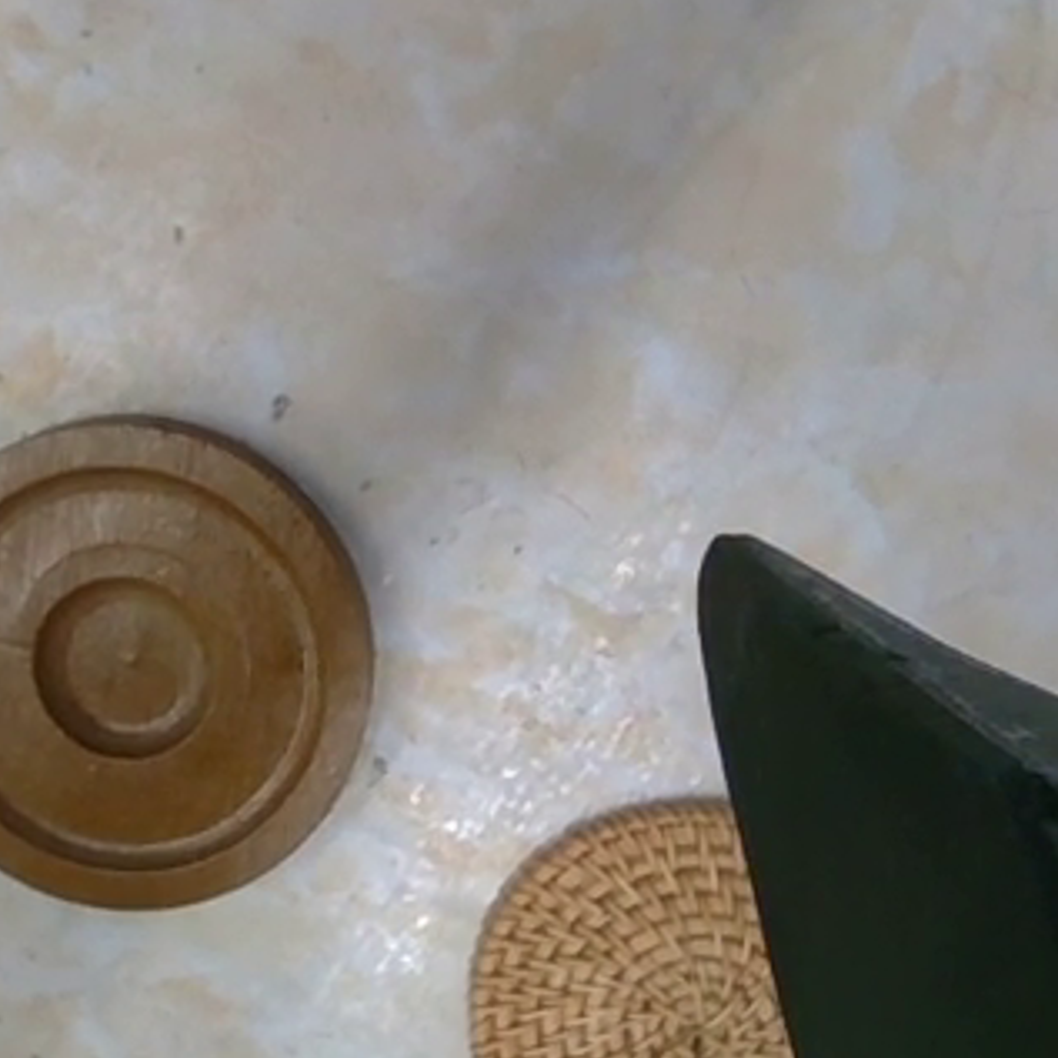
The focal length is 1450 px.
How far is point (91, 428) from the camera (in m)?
0.314
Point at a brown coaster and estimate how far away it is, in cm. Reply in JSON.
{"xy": [125, 615], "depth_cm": 32.1}
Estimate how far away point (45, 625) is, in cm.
32.1
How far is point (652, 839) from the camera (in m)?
0.317
